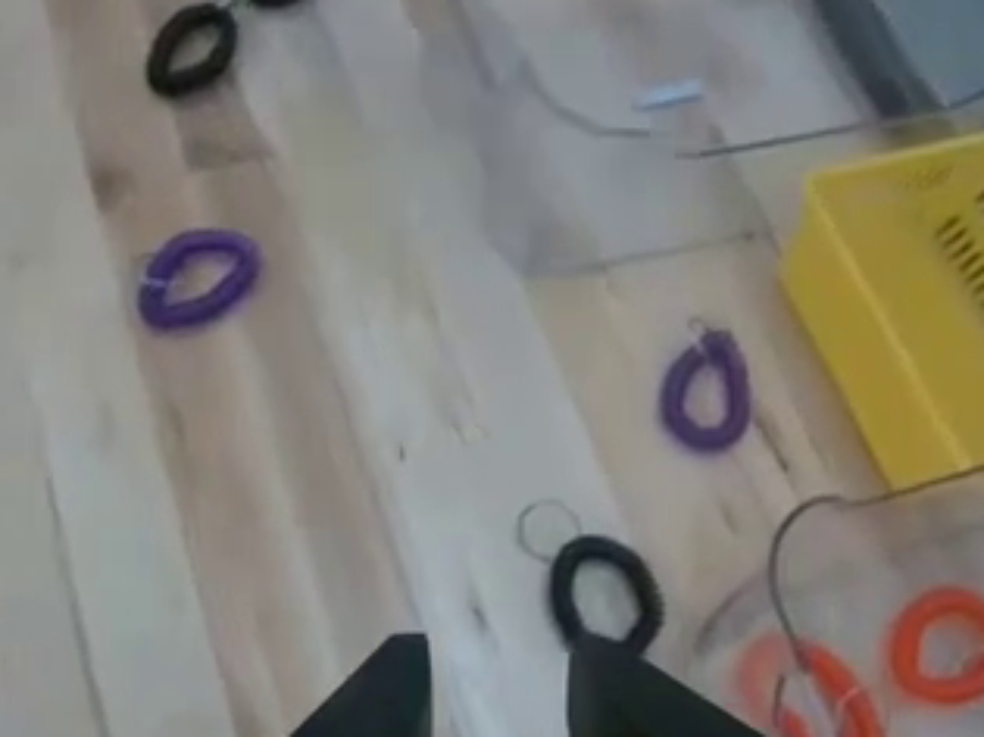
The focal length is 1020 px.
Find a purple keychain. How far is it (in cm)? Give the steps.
Position in the image: (167, 313)
Endpoints: (142, 279), (254, 279)
Size in pixels = 254 − 142 = 112 px
True size ≈ 4.7 cm
Distance = focal length × true size / size in pixels = 1020 × 4.7 / 112 = 42.8 cm
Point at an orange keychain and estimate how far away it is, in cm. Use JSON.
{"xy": [957, 688], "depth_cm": 40.5}
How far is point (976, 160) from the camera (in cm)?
46.0
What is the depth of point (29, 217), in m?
0.437
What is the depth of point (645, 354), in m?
0.453
